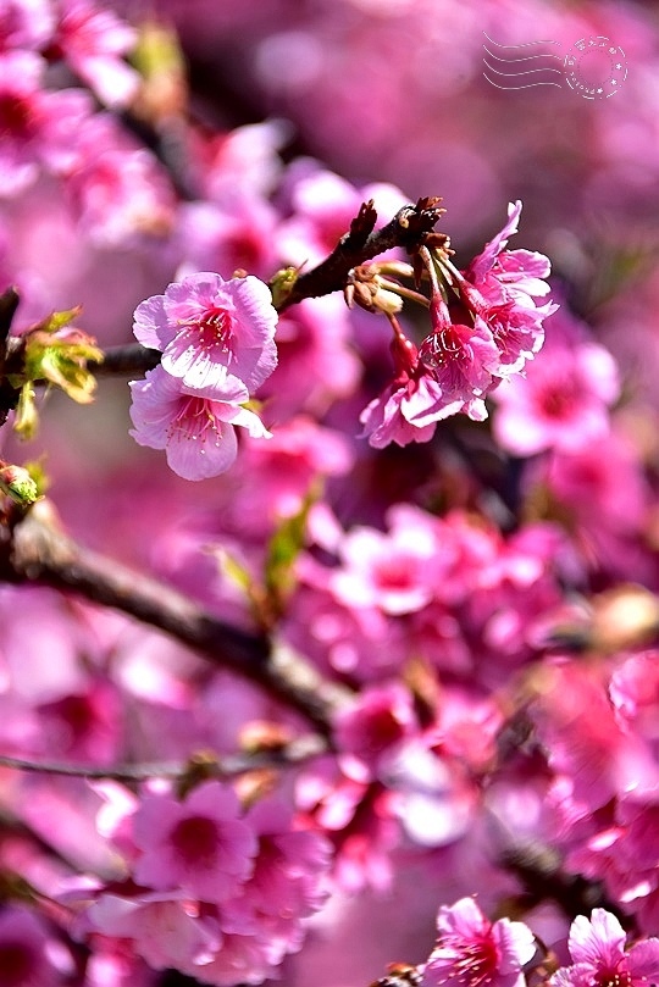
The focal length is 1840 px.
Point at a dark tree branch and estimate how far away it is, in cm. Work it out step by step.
Location: (321, 275)
Edge pixels: (99, 375), (441, 209)
Span in pixels = sqrt((441 - 99)**2 + (375 - 209)**2) = 380 px
True span ~ 6.6 cm
Depth = focal length * true span / span in pixels = 1840 * 6.6 / 380 = 32.0 cm
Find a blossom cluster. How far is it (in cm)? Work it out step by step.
Location: (208, 882)
Edge pixels: (95, 890), (322, 897)
Span in pixels = sqrt((322 - 95)**2 + (897 - 890)**2) = 227 px
True span ~ 4.8 cm
Depth = focal length * true span / span in pixels = 1840 * 4.8 / 227 = 38.9 cm
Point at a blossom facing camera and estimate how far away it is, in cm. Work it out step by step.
Location: (212, 332)
Edge pixels: (136, 311), (276, 349)
Span in pixels = sqrt((276 - 136)**2 + (349 - 311)**2) = 145 px
True span ~ 2.6 cm
Depth = focal length * true span / span in pixels = 1840 * 2.6 / 145 = 33.0 cm
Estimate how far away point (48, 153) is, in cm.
43.5
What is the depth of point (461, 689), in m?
0.451
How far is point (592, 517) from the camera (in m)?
0.508
